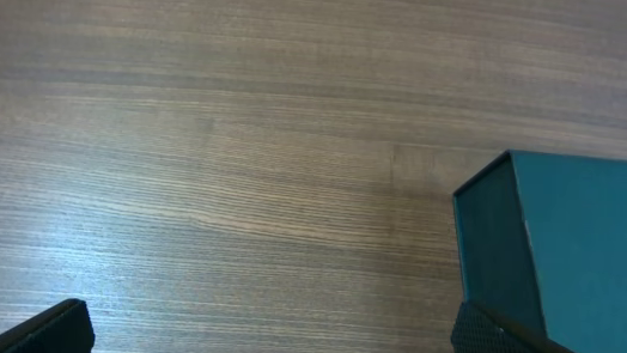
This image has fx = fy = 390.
### Is the container near column 574, row 257 less than 50 cm away from the gripper tips or not?
a: No
b: Yes
b: Yes

